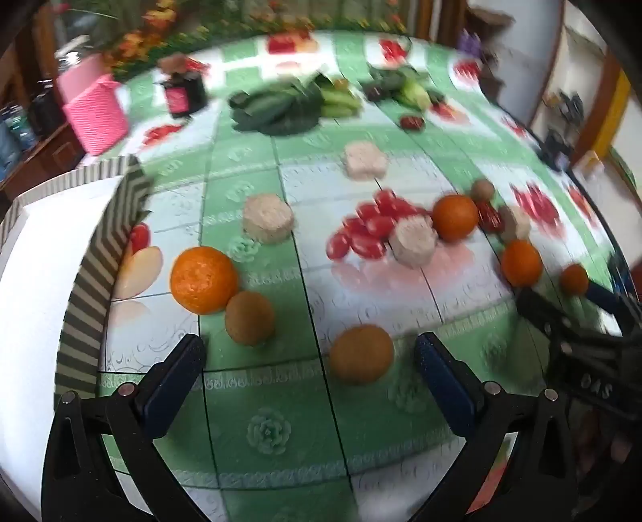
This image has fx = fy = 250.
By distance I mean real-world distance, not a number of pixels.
- Report the point-to-point distance between the spot at (259,433) and the spot at (403,394). No need to be exact.
- 0.07 m
- Report the point-to-point distance between the spot at (338,164) and the spot at (218,188). No need to be exact.
- 0.09 m
- Report the point-to-point distance between the spot at (205,267) and the spot at (376,278). No need to be exact.
- 0.09 m
- farther from camera: the spot at (218,188) than the spot at (259,433)? Answer yes or no.
- yes
- From the camera's viewpoint, is the spot at (376,278) closer in than the spot at (403,394)? Answer yes or no.
- no
- Report the depth value at the spot at (205,267). No need to be exact.
- 0.10 m
- What's the depth to the spot at (338,164)? No need to be exact.
- 0.18 m
- What's the depth to the spot at (139,311)? No need to be exact.
- 0.12 m
